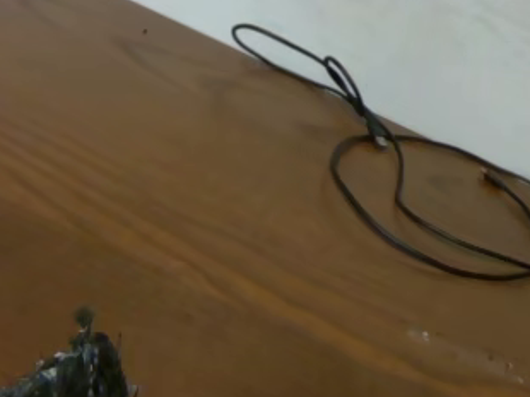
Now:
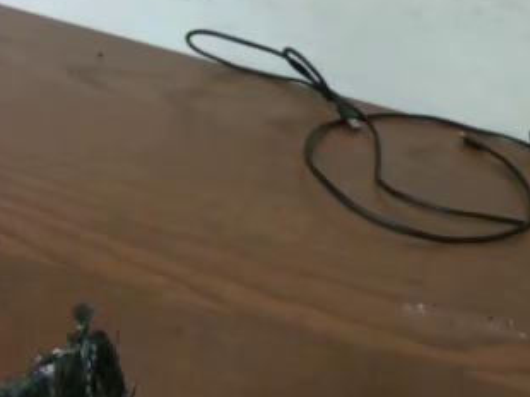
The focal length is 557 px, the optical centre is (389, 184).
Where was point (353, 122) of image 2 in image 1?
[380, 140]
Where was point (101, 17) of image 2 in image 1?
out of view
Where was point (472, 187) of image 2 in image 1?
[487, 224]
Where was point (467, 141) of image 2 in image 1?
[487, 177]
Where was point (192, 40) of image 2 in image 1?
[237, 33]
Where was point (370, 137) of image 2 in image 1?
[394, 158]
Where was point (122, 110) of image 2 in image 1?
[159, 89]
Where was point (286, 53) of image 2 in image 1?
[327, 62]
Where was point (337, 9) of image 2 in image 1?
[383, 28]
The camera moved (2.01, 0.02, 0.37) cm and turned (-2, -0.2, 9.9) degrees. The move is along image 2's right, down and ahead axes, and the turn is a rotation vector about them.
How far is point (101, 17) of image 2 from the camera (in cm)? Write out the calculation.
Same point in image 1: out of view, so can't triangulate
Depth by eye: about 61.1 cm
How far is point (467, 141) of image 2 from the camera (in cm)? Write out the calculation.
Same point in image 1: (487, 177)
Lens distortion: small
With the camera's turn undone = (487, 177) rotated by (2, 0.2, -9.9) degrees = (485, 141)
Parallax in x = 485 - 467 = 18 px
Pixels from centre = 485 - 389 = 96 px
Depth = (focal length * move right - pixels from centre * move ahead) / parallax = (557 * 2.01 - 96 * 0.37) / 18 = (1119.57 - 35.52) / 18 = 1084.05 / 18 = 60.2 cm
